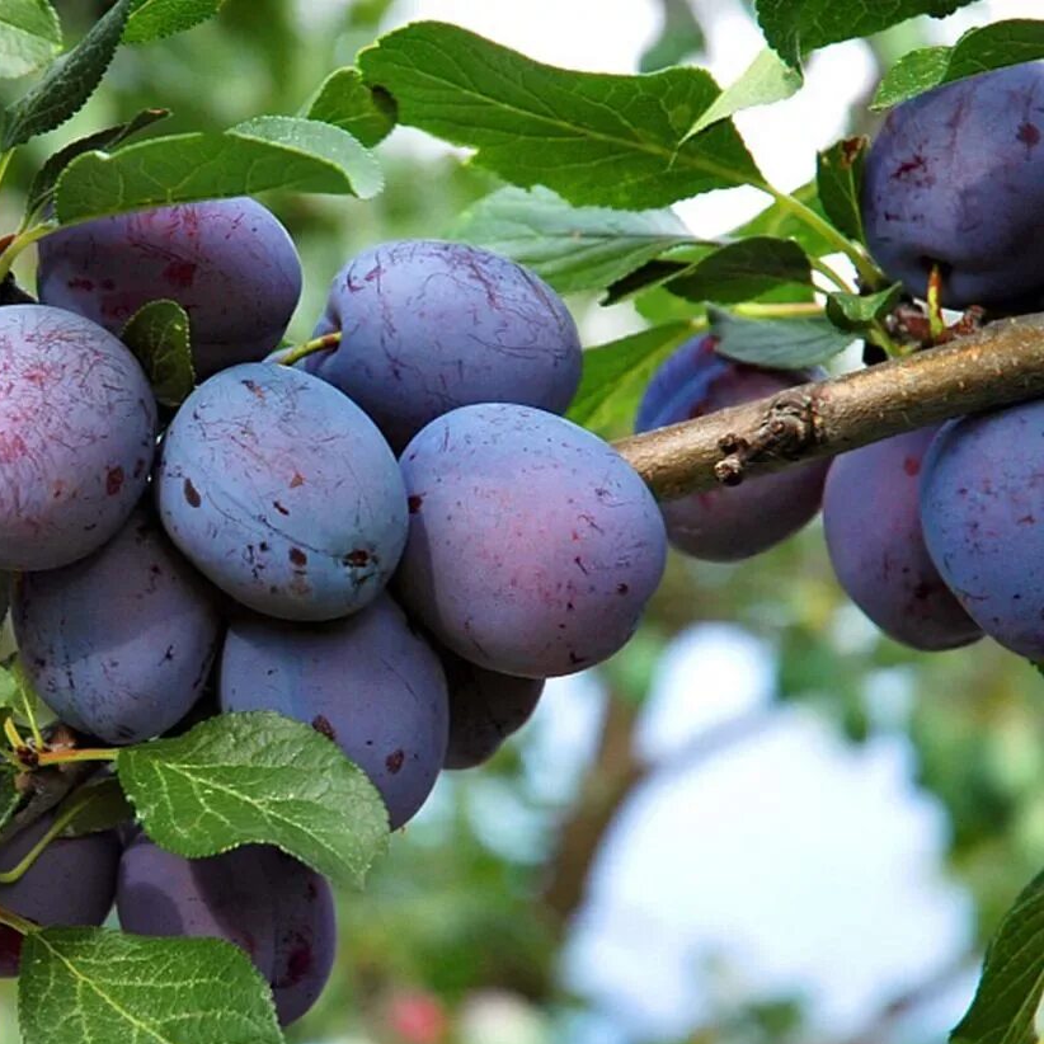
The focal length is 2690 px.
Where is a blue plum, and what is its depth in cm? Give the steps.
Pixel: (445, 335)
Opposite edges: (314, 329), (579, 344)
Size in the image = √((579 - 314)² + (344 - 329)²) = 265 px
True size ≈ 3.8 cm
Distance from the camera = focal length × true size / size in the image = 2690 × 3.8 / 265 = 38.6 cm
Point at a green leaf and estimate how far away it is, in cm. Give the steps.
Pixel: (562, 117)
Opposite edges: (360, 62), (762, 178)
Size in the image = √((762 - 360)² + (178 - 62)²) = 418 px
True size ≈ 6.5 cm
Distance from the camera = focal length × true size / size in the image = 2690 × 6.5 / 418 = 41.8 cm
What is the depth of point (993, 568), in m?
0.392
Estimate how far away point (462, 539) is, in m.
0.366
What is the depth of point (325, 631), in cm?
36.9
